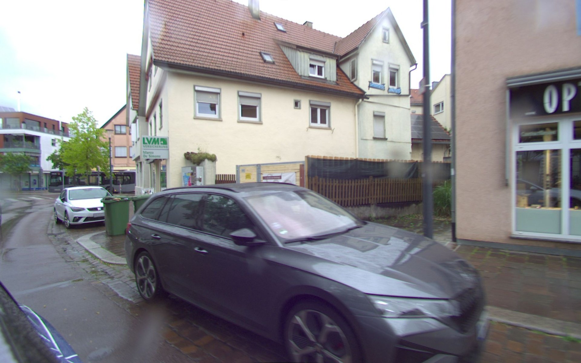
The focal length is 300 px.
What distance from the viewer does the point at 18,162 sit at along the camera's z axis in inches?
1818

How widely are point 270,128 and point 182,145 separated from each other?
3.97 m

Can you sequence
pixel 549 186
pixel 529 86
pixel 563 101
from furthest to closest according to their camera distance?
pixel 549 186 > pixel 529 86 > pixel 563 101

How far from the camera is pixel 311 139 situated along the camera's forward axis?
48.6ft

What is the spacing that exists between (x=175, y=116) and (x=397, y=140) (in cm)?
1227

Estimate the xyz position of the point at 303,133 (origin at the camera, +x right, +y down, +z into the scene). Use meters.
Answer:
(0.85, -2.20, 14.60)

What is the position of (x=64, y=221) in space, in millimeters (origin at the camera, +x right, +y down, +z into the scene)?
(-7986, 1433, 10855)

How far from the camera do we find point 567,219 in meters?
5.00

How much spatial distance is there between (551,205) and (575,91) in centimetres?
184

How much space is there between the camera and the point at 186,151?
1207cm

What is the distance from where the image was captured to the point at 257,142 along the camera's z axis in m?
13.5

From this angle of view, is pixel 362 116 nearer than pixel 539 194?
No

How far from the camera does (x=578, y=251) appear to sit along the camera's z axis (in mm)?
4862

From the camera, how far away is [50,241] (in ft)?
27.2

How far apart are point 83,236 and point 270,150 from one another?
7777 millimetres

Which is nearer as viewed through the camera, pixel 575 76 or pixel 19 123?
pixel 575 76

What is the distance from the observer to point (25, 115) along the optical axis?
167ft

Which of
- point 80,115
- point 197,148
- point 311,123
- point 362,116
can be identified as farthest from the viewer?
point 80,115

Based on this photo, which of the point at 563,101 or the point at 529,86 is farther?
the point at 529,86

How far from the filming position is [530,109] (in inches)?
204

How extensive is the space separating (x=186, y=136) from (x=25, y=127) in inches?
2136

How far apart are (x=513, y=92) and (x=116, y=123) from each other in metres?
49.5

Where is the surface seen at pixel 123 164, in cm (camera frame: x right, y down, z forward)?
(-2414, -229, 4468)
